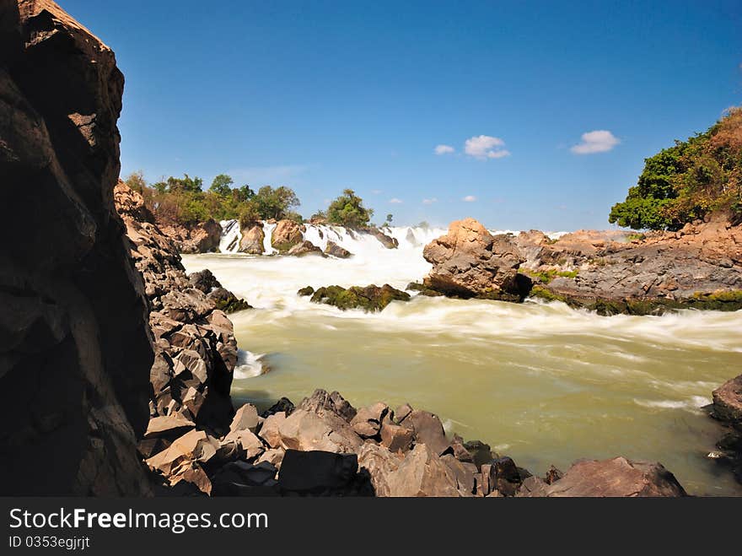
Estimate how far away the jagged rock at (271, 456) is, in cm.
480.5
